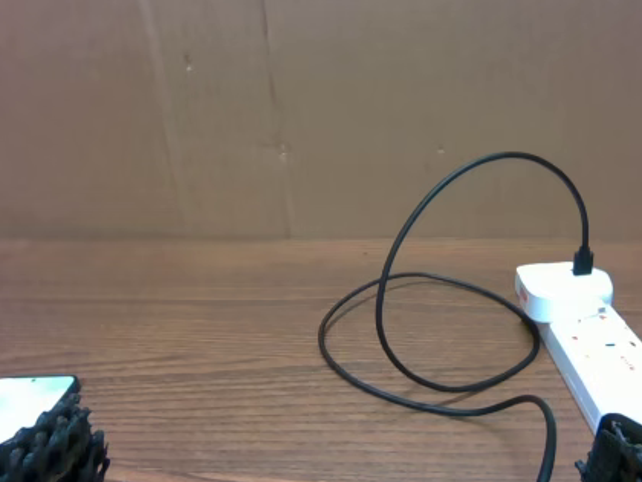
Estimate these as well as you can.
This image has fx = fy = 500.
- Could you estimate how far the phone is from the fingertips of the gripper? I need it in centimetres. Number only.
= 38.9
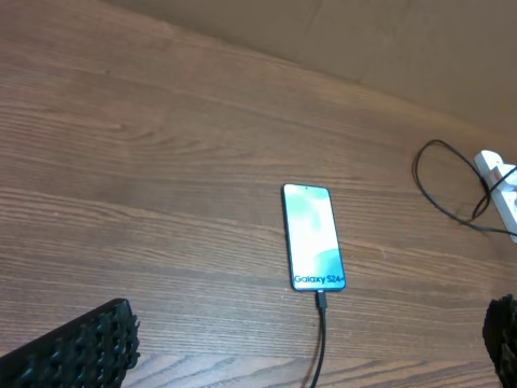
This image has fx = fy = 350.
- Could you estimate how far the phone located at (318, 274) is from the fingertips of the gripper? I need it in centimetres. Number only.
= 36.7
